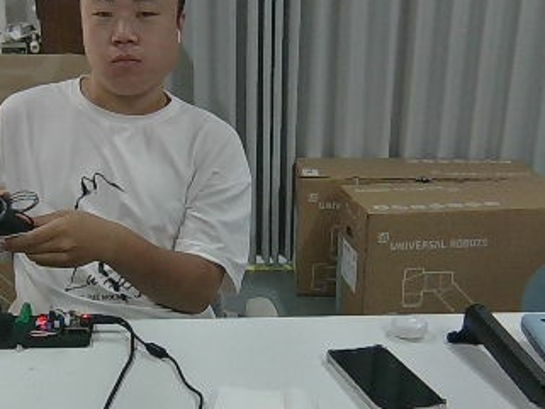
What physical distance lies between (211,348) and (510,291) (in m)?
1.944

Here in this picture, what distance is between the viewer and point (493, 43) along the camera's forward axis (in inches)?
132.33

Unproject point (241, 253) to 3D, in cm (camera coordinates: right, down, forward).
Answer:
(-5.7, 9.1, 146.0)

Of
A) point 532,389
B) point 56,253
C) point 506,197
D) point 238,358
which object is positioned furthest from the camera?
point 506,197

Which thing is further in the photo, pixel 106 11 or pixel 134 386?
pixel 106 11

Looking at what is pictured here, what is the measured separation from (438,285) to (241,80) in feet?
3.903

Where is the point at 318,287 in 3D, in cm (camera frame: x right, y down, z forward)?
(17.8, 32.5, 308.9)

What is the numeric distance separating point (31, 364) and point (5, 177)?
555 mm

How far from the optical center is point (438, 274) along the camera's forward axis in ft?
8.806

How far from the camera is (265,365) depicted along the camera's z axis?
0.963 metres

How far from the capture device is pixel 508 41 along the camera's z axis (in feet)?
11.036

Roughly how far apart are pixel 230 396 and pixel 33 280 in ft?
2.000

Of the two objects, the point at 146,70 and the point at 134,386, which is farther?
the point at 146,70

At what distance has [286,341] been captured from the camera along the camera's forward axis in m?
1.031

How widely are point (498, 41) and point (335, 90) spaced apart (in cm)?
67.7

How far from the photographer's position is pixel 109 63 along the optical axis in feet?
4.358

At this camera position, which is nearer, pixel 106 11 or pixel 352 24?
pixel 106 11

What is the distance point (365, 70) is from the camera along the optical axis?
132.00 inches

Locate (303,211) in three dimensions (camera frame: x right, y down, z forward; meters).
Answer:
(0.115, 0.027, 3.038)

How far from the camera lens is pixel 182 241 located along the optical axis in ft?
4.614

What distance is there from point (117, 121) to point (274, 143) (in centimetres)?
198.1

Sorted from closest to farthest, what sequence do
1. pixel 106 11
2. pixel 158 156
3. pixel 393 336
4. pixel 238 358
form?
1. pixel 238 358
2. pixel 393 336
3. pixel 106 11
4. pixel 158 156

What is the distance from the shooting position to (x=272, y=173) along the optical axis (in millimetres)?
3402
